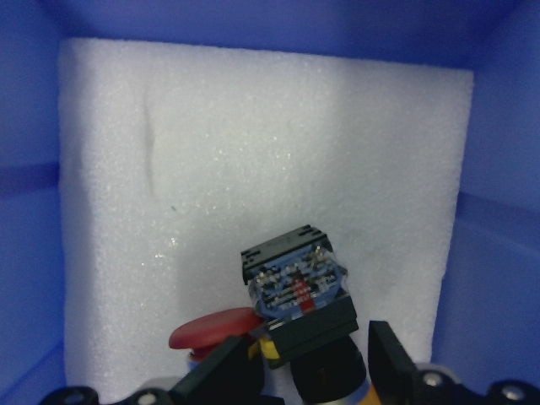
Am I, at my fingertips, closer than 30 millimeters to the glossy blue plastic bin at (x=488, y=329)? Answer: No.
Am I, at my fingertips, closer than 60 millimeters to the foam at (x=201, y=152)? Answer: No.
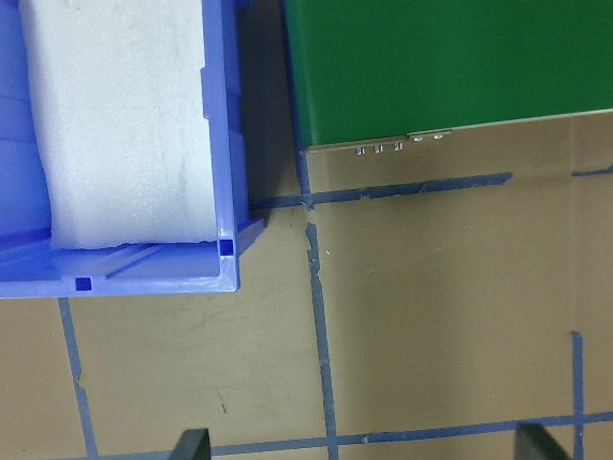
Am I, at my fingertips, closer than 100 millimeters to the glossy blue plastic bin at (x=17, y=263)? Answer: No.
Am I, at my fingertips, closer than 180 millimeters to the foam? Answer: No.
